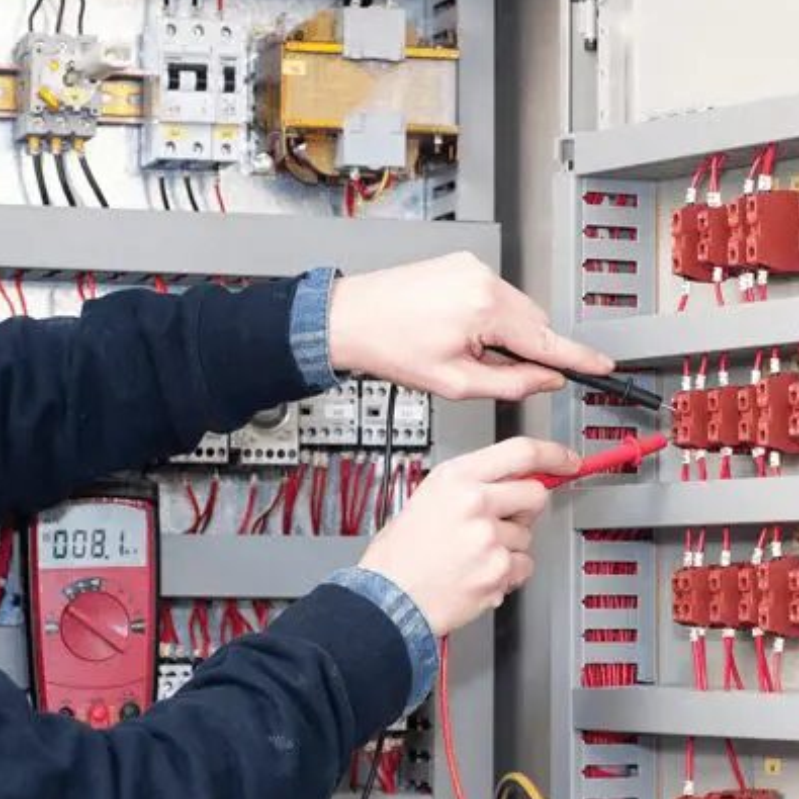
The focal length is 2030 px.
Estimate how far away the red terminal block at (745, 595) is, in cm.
196.5
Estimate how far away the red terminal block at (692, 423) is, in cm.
201.6
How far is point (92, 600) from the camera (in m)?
2.234
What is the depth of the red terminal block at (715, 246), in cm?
200.2
